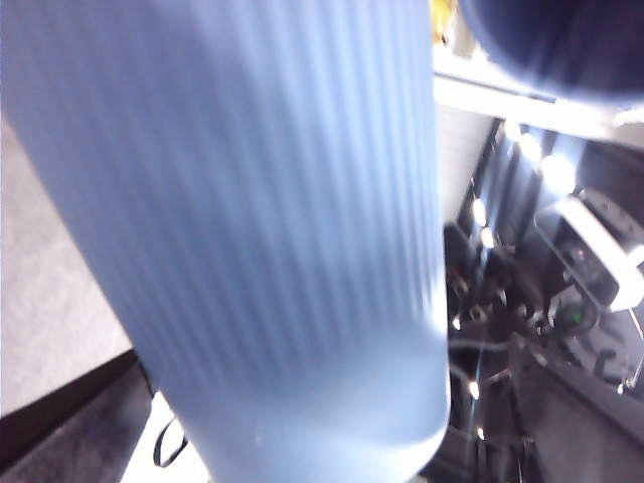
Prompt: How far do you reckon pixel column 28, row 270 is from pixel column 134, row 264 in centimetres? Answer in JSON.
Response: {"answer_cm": 19.0}

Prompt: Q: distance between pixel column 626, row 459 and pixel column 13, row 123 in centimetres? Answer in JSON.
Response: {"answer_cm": 10.8}

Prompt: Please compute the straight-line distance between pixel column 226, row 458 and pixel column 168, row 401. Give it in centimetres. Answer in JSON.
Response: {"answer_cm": 1.7}

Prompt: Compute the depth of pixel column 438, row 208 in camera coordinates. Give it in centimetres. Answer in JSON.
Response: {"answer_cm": 8.4}

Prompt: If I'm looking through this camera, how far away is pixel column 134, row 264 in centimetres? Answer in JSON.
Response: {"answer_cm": 7.2}

